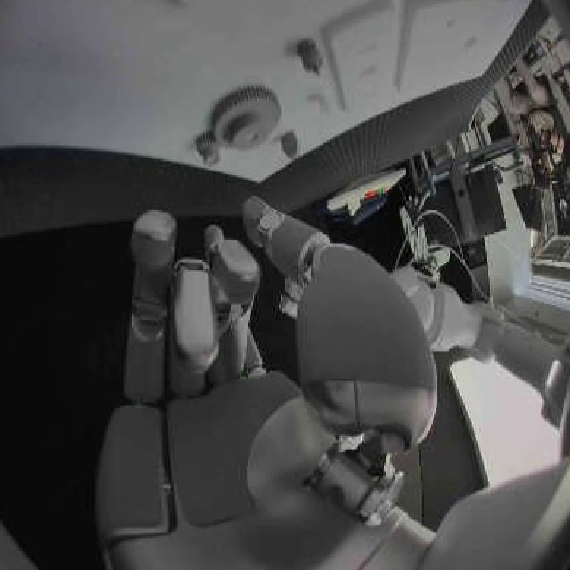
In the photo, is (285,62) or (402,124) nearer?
(285,62)

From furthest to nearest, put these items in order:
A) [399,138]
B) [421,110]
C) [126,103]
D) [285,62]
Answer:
[399,138], [421,110], [285,62], [126,103]

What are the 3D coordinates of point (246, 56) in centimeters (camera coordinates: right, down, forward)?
(-2.2, -11.3, 8.7)

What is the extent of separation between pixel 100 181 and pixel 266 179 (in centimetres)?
25.7

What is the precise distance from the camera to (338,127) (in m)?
0.223

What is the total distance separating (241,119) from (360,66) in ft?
0.342

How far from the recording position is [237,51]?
0.082m

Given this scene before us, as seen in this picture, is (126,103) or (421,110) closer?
(126,103)

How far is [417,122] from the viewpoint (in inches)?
10.37

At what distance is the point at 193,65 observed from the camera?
0.077 meters

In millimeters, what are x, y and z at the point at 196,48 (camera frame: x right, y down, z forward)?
(-46, -103, 68)

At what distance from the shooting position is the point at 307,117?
181mm

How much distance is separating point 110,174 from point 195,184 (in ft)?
0.391

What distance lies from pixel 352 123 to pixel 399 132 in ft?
0.515

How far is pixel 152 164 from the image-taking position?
0.148m

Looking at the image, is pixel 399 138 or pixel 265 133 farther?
pixel 399 138

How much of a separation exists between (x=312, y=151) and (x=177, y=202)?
0.218 meters

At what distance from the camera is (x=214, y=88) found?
0.101 m

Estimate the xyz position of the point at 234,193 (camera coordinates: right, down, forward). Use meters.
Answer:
(-0.089, -0.130, 0.326)

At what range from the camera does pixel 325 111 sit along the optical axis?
15.8cm

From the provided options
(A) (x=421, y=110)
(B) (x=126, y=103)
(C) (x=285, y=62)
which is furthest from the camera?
(A) (x=421, y=110)

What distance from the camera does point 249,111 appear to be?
12.4 cm

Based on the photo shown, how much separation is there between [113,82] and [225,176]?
0.196m
